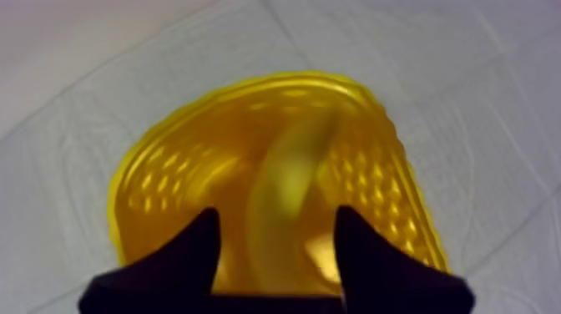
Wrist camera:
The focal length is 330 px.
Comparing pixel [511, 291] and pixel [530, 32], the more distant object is pixel [530, 32].
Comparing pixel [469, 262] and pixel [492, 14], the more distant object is pixel [492, 14].
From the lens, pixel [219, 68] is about 30.4 centimetres away.
